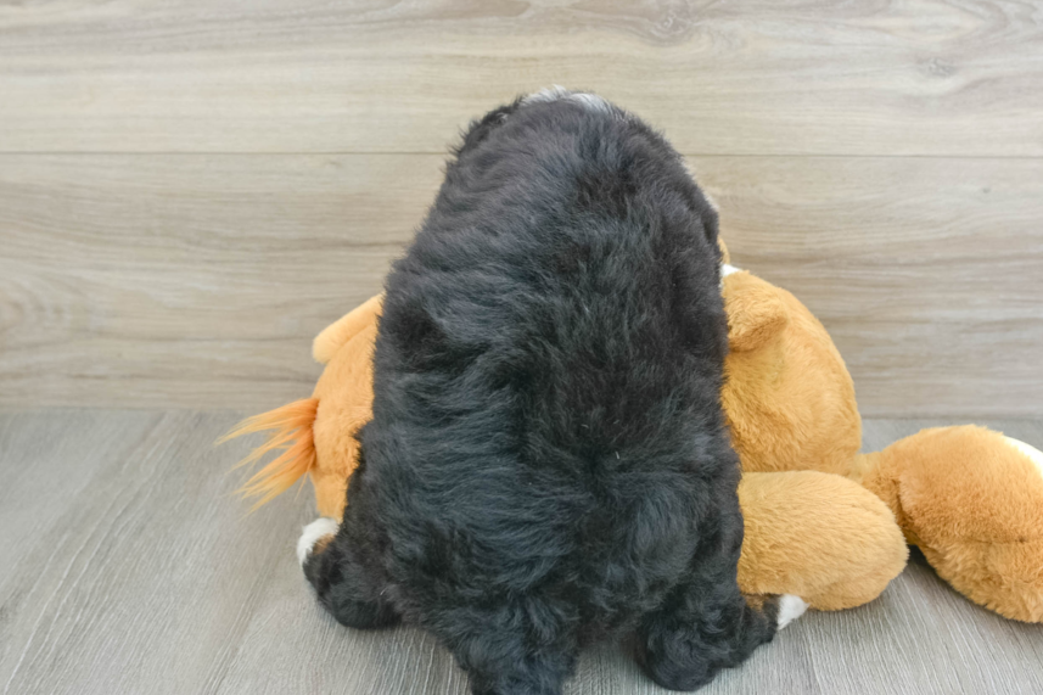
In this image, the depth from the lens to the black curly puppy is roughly 419 mm.
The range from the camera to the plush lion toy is 524 mm.
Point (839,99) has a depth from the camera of 667 mm.
